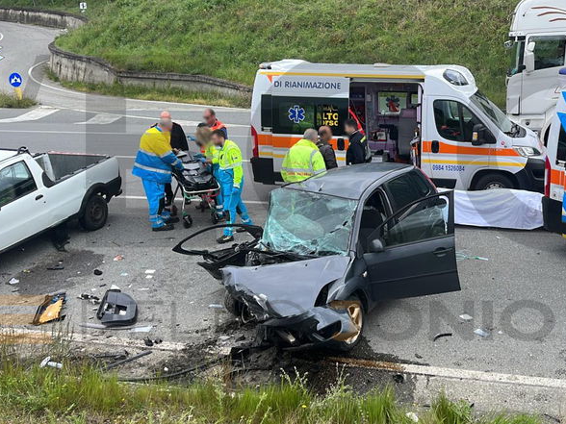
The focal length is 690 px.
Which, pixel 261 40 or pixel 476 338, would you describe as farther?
pixel 261 40

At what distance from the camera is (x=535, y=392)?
20.0 ft

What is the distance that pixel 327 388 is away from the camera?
6.24 m

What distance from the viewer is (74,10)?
184 ft

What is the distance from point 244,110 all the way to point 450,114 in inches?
557

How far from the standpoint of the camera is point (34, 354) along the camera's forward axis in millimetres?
7037

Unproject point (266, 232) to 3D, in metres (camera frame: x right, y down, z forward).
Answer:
(-0.19, 0.23, 7.94)

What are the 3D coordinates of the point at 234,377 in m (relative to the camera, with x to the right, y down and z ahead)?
(-0.45, 1.55, 6.54)

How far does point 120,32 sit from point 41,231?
30529 mm

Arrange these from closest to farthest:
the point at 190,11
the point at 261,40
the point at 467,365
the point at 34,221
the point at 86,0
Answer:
the point at 467,365, the point at 34,221, the point at 261,40, the point at 190,11, the point at 86,0

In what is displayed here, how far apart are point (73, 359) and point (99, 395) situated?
123cm

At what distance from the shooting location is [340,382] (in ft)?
19.0

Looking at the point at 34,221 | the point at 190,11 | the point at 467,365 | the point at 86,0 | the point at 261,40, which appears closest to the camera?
the point at 467,365

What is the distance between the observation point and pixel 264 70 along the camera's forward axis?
40.6 ft

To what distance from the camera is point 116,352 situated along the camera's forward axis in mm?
7312

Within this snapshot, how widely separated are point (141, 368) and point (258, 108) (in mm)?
6428

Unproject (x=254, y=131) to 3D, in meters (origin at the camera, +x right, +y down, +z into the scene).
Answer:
(-0.51, -1.45, 12.46)

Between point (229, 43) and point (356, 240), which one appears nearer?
point (356, 240)

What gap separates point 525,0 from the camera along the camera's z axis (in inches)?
679

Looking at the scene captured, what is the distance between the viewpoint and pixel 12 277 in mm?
9612

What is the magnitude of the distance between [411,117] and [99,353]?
301 inches

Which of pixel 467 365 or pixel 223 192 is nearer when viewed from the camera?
pixel 467 365

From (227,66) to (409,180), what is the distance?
73.7ft
